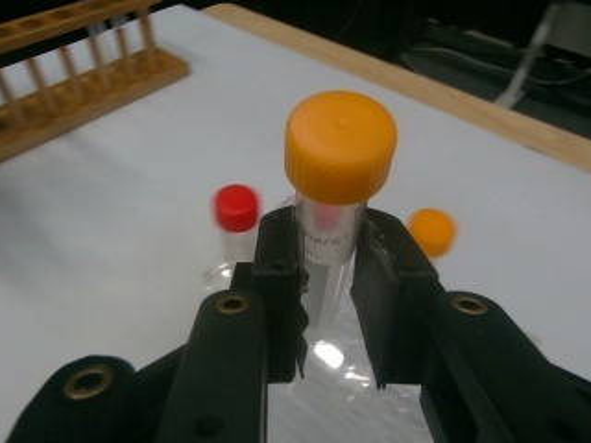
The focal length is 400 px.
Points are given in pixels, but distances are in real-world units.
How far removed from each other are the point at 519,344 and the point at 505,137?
463mm

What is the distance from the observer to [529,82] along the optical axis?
1719mm

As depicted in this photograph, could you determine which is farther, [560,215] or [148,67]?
[148,67]

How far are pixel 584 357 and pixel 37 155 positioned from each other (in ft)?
1.55

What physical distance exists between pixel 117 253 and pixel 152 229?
3.3 cm

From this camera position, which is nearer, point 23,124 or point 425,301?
point 425,301

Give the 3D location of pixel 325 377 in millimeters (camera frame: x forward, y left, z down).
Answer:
(244, -18, 95)

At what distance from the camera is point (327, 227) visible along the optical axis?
85 millimetres

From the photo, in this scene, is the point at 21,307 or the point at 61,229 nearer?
the point at 21,307

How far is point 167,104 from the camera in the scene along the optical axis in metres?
0.44

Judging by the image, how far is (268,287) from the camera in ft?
0.25

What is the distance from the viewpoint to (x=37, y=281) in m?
0.28

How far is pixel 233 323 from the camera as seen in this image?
0.07 meters

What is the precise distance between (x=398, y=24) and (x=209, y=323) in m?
1.80

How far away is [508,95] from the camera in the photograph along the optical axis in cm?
160.0

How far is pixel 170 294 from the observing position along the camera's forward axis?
0.28 m

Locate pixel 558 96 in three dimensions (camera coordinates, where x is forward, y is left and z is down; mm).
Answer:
(1697, -1105, -524)
